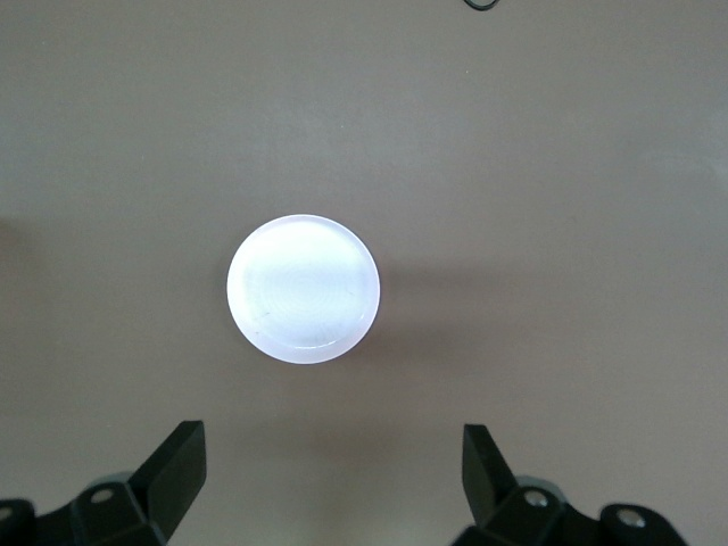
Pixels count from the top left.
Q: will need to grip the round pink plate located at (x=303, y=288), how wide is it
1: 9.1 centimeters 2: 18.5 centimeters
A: 2: 18.5 centimeters
